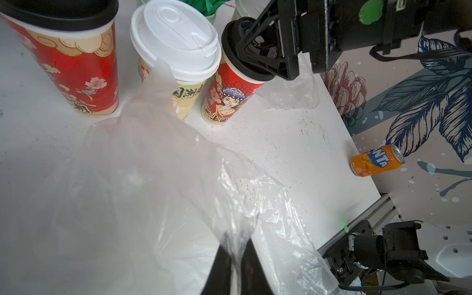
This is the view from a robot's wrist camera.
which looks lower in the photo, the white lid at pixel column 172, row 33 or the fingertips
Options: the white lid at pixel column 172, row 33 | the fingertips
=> the fingertips
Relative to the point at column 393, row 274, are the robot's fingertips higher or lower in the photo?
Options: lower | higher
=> higher
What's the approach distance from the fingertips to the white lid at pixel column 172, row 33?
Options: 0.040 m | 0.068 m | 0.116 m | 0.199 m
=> 0.116 m
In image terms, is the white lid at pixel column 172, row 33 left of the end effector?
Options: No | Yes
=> Yes
